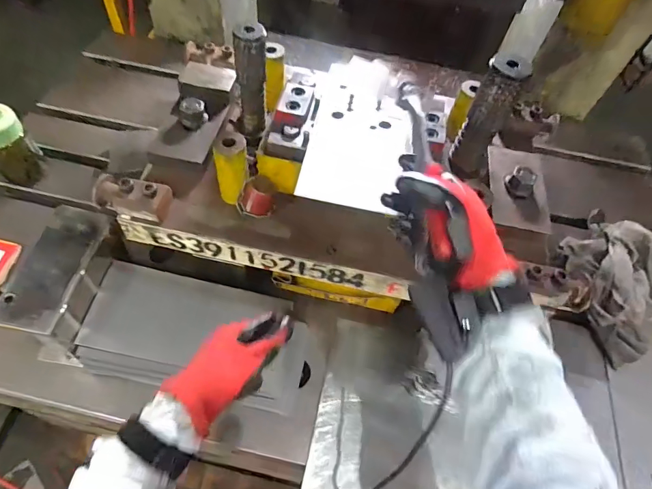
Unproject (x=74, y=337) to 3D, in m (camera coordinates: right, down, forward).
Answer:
(-0.311, 0.115, 0.508)

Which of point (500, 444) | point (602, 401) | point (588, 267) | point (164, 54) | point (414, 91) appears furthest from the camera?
point (164, 54)

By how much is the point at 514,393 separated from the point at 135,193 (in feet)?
1.532

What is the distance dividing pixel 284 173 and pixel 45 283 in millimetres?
317

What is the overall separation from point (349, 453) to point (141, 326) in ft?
1.095

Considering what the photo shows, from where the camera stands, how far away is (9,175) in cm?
69.6

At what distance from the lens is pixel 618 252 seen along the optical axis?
2.278ft

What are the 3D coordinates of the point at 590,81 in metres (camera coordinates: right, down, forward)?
(0.551, -0.341, 0.893)

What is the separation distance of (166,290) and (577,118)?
0.954 meters

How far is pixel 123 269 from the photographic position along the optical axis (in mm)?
571

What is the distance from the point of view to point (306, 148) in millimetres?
524

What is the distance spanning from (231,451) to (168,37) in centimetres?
87.1

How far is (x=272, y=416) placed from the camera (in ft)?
1.827

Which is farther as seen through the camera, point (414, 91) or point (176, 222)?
point (176, 222)

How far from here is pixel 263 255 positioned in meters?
0.548

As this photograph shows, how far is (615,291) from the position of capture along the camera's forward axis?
26.13 inches

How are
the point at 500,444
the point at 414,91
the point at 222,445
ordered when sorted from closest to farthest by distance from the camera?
the point at 500,444 < the point at 414,91 < the point at 222,445

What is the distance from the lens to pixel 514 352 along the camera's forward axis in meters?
0.330

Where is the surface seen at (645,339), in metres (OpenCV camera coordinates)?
(0.476, 0.141, 0.639)

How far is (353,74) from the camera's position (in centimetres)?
61.8

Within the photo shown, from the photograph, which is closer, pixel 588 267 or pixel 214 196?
pixel 214 196

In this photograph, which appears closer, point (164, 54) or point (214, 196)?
point (214, 196)

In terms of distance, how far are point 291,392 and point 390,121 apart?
0.392 m
